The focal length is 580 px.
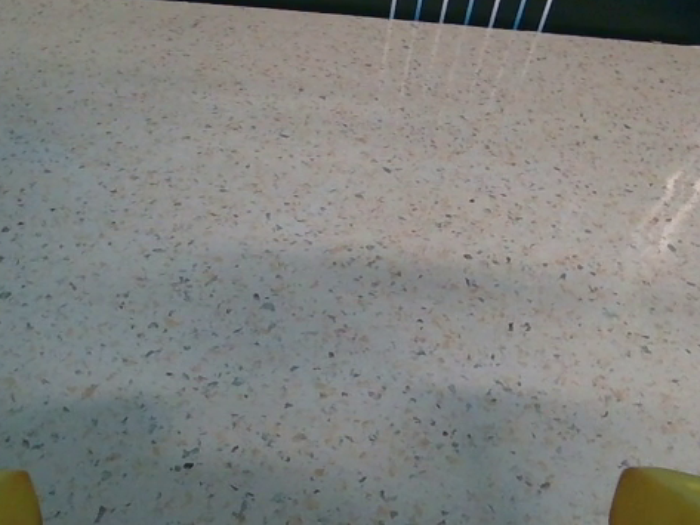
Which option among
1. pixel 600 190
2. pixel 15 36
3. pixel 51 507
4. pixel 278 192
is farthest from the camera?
pixel 15 36

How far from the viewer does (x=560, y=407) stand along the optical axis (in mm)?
204

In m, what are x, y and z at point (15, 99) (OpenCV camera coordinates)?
(-0.180, -0.088, 0.304)

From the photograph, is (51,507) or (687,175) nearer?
(51,507)

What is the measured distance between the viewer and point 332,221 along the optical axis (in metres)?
0.26

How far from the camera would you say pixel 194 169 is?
0.28 meters

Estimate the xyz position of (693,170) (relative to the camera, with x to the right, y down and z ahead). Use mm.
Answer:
(184, -49, 322)

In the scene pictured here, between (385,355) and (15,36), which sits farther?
(15,36)

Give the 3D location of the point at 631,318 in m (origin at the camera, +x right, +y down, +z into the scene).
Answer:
(0.113, 0.023, 0.239)

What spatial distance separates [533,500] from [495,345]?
6.0 centimetres

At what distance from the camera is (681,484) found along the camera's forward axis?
8.3 cm

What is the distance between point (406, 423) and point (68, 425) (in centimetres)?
11.0

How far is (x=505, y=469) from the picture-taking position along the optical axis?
0.18m

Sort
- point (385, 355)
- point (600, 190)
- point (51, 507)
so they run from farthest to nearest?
point (600, 190), point (385, 355), point (51, 507)

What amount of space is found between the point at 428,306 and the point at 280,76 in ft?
0.62

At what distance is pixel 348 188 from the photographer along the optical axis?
10.98 inches

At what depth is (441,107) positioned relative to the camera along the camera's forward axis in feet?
1.12

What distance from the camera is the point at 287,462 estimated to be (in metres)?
0.18

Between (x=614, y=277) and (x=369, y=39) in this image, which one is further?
(x=369, y=39)

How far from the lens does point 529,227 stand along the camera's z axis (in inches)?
10.77

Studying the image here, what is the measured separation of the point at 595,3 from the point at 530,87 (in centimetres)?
11.5

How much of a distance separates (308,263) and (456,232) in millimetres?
71

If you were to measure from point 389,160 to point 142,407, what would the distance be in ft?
0.57
